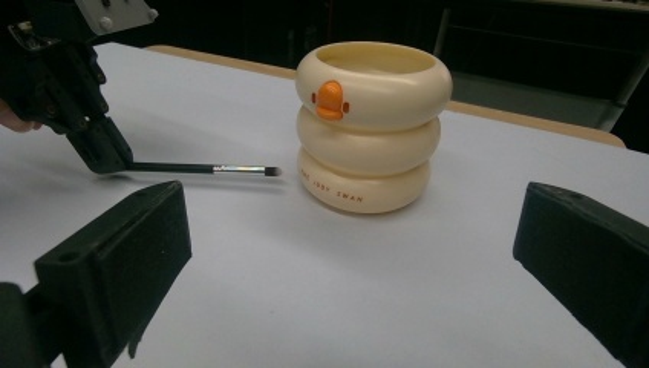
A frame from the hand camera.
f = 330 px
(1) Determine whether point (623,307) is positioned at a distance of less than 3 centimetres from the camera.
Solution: no
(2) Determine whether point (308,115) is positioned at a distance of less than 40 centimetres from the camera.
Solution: yes
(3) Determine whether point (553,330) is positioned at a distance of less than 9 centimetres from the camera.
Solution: no
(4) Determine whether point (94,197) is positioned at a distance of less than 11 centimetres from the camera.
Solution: no
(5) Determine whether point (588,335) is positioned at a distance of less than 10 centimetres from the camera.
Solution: no
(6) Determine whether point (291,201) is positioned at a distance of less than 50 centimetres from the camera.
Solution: yes
